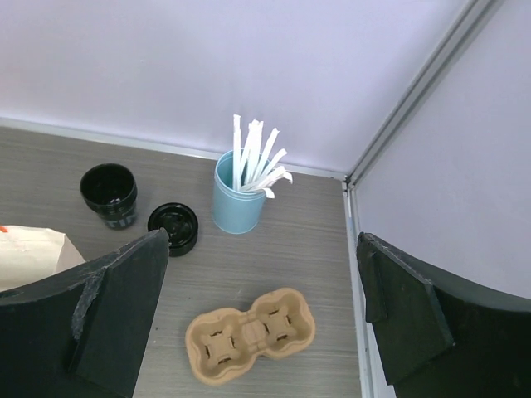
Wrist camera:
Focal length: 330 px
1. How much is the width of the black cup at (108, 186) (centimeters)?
I'd put it at 8.6 cm.
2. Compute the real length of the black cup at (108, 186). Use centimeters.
Estimated 12.9 cm.
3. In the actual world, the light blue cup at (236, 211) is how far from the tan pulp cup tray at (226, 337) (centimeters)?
Approximately 22.3 cm.
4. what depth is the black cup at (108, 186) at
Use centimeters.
About 61.1 cm.
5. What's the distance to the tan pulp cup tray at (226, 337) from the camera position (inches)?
Somewhere near 21.8 in.
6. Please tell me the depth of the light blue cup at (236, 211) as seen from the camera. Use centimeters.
Looks like 61.3 cm.
